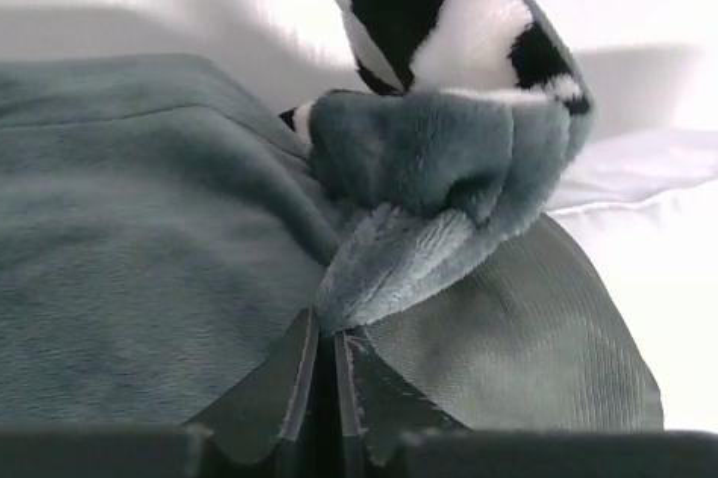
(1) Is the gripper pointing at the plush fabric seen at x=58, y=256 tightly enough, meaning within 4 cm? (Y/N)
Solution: N
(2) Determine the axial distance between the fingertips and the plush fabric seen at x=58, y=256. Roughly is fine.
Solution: ~2 cm
